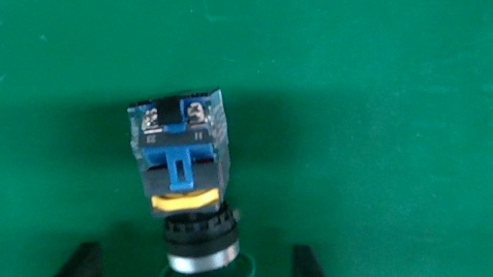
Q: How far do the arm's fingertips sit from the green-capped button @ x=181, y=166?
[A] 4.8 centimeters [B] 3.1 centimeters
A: [A] 4.8 centimeters
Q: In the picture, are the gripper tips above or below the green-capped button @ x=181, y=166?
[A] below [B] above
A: [A] below
